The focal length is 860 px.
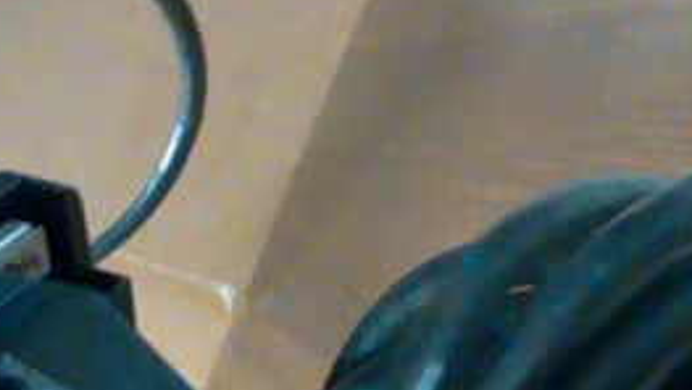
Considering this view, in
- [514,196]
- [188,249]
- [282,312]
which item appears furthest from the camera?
[188,249]

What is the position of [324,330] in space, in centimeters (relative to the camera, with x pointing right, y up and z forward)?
(-1.5, -10.8, 68.2)

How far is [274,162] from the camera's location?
866 millimetres

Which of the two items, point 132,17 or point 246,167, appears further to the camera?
point 246,167

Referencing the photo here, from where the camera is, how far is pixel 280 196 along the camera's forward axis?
0.872 m

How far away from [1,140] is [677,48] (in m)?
0.555

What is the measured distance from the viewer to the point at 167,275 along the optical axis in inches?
33.00

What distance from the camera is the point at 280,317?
2.526 ft

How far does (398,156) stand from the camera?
0.692 meters

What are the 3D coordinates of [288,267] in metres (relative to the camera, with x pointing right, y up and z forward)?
(-0.051, -0.067, 0.798)

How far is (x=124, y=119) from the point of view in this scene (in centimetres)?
79.3

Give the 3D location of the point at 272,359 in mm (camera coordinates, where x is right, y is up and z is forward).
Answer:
(-62, -143, 747)

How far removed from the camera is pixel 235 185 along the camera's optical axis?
851 millimetres

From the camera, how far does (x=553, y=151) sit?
1.683ft

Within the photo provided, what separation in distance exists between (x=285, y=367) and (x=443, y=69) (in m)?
0.277

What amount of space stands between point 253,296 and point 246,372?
0.088 m

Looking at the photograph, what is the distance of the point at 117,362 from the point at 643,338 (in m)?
0.072

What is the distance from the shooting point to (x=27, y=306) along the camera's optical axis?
123mm

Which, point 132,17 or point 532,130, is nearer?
point 532,130

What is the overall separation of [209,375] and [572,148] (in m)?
0.496

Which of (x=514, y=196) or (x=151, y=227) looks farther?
(x=151, y=227)

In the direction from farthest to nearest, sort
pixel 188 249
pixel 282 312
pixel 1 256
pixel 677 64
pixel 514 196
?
pixel 188 249
pixel 282 312
pixel 514 196
pixel 677 64
pixel 1 256

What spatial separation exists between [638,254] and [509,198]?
46.1cm
